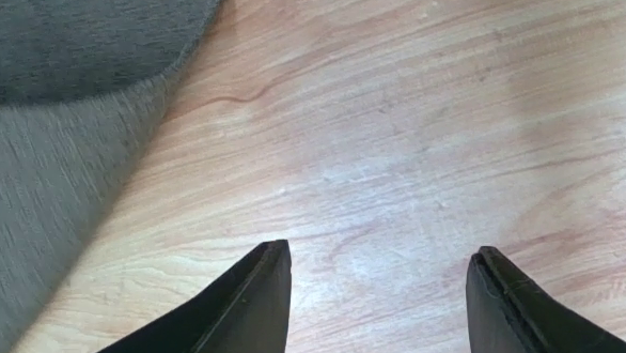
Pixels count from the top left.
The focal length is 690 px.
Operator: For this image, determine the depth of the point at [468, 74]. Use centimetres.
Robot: 23.6 cm
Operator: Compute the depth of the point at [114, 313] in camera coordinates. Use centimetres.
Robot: 31.7 cm
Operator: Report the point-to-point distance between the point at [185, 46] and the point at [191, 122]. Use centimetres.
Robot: 3.0 cm
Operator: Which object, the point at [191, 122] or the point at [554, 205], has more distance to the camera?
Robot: the point at [191, 122]
